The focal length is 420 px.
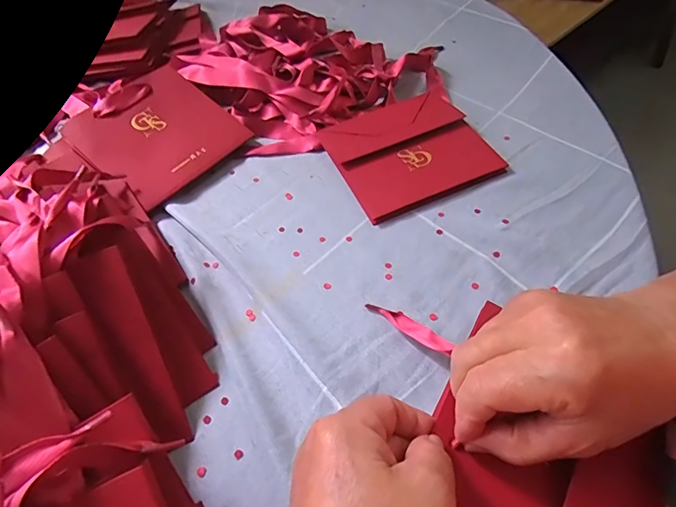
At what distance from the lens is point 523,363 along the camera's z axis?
0.610 ft

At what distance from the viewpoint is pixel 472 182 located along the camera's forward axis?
1.279 feet

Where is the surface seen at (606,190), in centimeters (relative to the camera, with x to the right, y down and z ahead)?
(23.5, -5.5, 37.1)

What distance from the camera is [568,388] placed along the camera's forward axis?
0.174m

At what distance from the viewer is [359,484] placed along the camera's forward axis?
0.166 meters

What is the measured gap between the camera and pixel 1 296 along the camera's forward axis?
241 mm

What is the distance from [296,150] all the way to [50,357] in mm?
301

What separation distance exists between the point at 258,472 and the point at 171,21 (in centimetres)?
64.3

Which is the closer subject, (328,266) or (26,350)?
(26,350)

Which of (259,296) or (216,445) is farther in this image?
(259,296)

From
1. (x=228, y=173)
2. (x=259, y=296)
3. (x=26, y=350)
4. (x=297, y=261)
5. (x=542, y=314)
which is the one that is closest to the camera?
(x=542, y=314)

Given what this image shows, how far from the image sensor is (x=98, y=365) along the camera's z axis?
0.826ft

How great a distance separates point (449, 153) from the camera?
0.410 metres

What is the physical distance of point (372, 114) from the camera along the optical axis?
46.0 cm

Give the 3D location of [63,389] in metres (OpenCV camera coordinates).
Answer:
(-0.146, 0.072, 0.226)

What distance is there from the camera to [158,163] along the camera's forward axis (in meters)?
0.431

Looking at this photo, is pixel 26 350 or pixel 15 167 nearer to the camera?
pixel 26 350

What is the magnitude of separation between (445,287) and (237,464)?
7.57 inches

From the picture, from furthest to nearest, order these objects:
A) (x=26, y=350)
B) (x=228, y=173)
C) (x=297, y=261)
(x=228, y=173) > (x=297, y=261) > (x=26, y=350)

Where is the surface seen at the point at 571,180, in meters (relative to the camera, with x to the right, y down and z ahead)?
(0.209, -0.066, 0.381)

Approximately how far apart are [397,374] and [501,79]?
44.6 cm

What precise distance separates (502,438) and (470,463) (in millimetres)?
26

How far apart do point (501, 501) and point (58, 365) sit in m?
0.243
